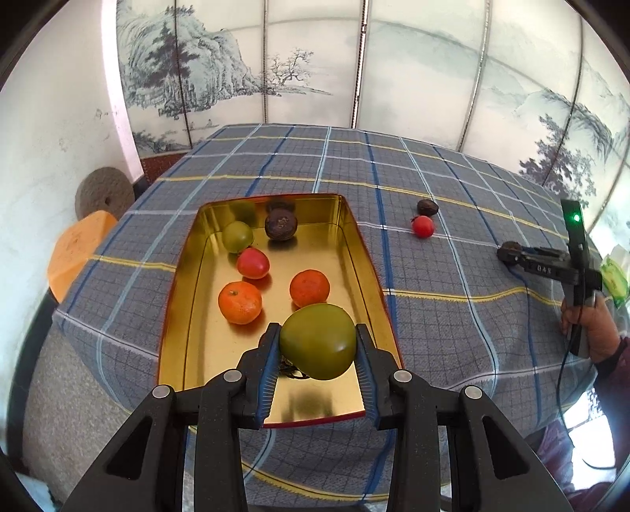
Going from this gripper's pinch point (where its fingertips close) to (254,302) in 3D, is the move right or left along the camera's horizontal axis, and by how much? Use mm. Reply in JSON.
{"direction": "left", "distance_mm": 54}

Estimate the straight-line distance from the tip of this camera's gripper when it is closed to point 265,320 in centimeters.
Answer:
10.8

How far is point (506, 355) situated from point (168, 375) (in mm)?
305

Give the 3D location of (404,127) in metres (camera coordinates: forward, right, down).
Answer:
(0.860, 0.379, -0.591)

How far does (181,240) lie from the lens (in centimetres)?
29.2

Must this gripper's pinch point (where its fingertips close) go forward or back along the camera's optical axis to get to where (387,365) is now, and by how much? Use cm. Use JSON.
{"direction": "back", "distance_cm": 4.7}

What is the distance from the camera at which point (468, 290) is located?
25.8 centimetres

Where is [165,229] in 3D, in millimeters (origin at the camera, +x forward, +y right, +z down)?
(307, -223, -55)

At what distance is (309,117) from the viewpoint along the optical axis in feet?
3.184

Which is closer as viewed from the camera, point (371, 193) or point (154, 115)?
point (371, 193)

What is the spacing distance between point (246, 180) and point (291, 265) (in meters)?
0.214

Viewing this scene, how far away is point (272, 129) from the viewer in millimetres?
591

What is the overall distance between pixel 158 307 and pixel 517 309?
1.378ft

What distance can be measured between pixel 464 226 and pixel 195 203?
442 millimetres

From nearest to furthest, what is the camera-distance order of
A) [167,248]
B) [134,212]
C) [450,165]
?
[167,248], [134,212], [450,165]

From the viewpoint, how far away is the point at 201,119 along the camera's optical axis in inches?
42.49

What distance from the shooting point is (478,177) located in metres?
0.496

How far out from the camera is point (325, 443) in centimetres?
16.5

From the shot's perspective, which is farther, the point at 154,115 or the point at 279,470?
the point at 154,115

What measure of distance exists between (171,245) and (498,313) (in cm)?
42.6

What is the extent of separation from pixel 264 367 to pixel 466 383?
0.638ft

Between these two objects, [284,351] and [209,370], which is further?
[209,370]

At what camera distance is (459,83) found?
0.641 m

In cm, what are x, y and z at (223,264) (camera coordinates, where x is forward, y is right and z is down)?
(26.9, -10.9, -0.3)

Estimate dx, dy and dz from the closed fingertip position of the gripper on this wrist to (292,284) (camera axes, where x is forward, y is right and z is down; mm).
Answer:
(93, -22, -18)

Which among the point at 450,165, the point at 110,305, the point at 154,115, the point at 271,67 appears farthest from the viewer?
the point at 154,115

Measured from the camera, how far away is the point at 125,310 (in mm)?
216
